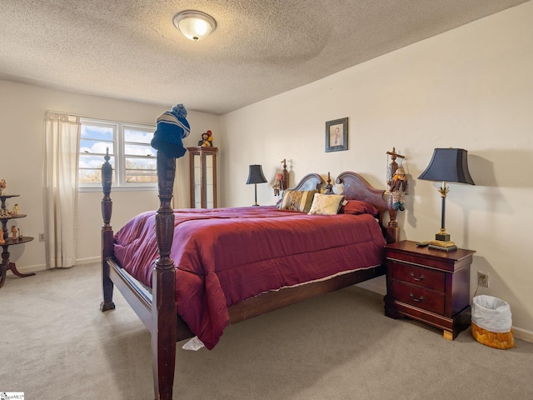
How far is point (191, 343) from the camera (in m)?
1.609
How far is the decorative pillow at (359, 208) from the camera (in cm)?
302.7
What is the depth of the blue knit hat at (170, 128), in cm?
145.2
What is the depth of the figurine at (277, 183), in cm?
430.5
